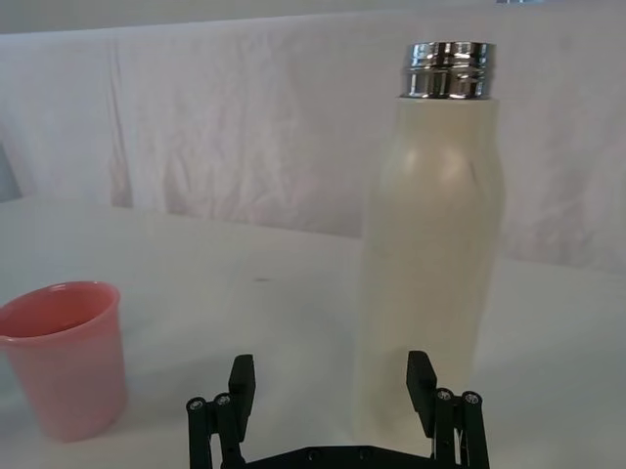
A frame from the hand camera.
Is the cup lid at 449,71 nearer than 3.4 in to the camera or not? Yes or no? no
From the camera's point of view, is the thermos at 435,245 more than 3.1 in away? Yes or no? yes
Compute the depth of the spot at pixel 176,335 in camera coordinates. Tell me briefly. Looks like 13.6 in.
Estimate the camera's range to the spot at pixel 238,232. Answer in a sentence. It's about 22.9 in away.
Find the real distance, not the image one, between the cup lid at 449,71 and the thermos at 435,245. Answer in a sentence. The distance is about 2.9 in.
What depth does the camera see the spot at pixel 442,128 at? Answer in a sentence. Its depth is about 6.4 in.
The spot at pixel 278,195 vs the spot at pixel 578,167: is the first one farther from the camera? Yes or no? yes
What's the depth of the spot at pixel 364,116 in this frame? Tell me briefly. Estimated at 22.6 in.
